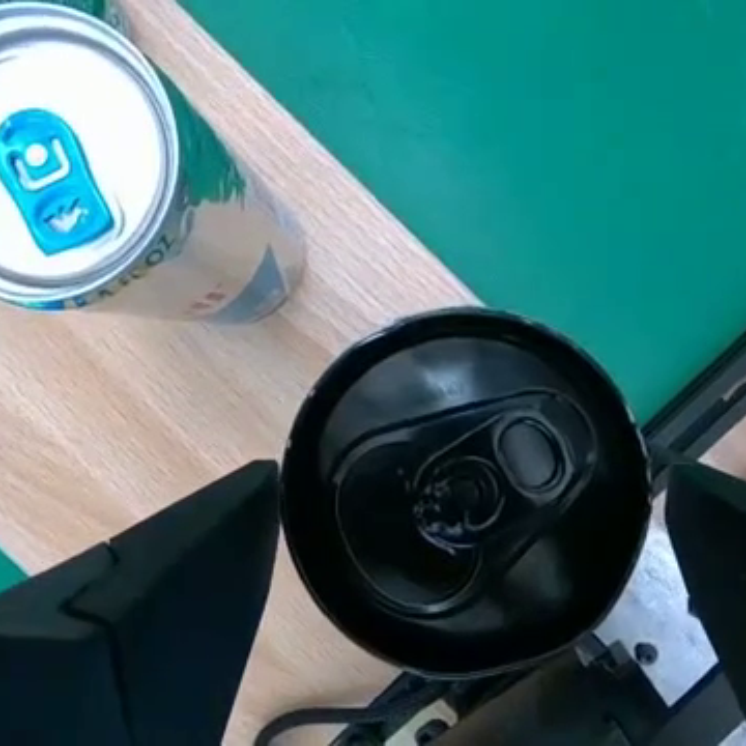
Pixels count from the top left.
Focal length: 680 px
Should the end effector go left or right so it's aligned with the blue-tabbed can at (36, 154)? left
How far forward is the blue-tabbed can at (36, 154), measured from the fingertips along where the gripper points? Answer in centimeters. 3.0 centimeters
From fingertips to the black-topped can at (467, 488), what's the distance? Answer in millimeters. 7 millimeters
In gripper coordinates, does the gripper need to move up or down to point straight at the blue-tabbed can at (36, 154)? up
